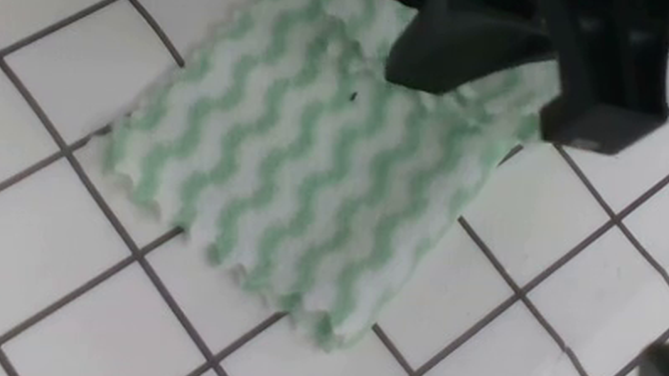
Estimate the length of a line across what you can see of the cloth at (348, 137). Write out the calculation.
Real size ≈ 10.1 cm
Opposite edges: (229, 24), (445, 228)
Apparent size = sqrt((445 - 229)^2 + (228 - 24)^2) = 297 px
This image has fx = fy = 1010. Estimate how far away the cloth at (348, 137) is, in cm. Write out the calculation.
Distance from the camera = focal length * real size / apparent size = 1010 * 10.1 / 297 = 34.3 cm
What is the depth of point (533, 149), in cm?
35.5
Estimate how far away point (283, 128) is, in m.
0.33
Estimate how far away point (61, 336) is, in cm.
29.6
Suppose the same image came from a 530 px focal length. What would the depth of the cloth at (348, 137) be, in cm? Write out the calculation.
Distance from the camera = focal length * real size / apparent size = 530 * 10.1 / 297 = 18.0 cm
